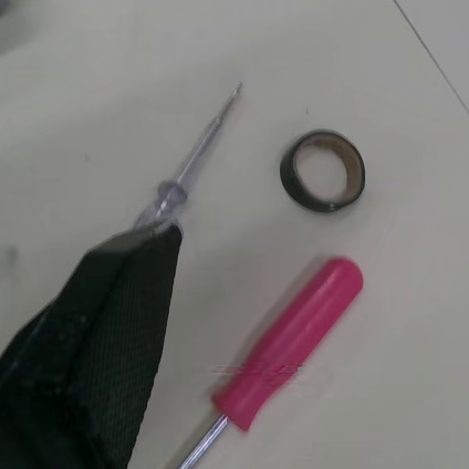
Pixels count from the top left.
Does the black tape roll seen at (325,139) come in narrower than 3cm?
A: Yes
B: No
B: No

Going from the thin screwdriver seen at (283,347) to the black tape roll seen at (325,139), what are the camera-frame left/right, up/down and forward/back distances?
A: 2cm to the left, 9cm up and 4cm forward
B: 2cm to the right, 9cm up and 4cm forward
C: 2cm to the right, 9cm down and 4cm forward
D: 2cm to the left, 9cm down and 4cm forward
B: 2cm to the right, 9cm up and 4cm forward

